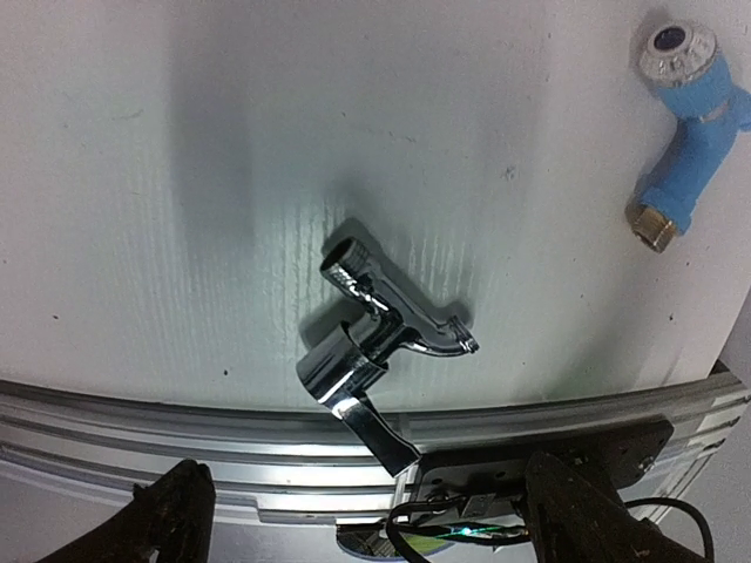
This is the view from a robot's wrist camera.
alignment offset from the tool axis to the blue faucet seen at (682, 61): 127 millimetres to the right, 118 millimetres up.
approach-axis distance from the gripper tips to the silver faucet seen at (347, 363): 71 millimetres.
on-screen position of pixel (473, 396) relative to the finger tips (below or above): Above.
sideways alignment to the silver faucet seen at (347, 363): 10 millimetres to the left.
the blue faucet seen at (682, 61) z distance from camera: 113 millimetres.
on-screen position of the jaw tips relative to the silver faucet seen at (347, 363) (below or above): Below.
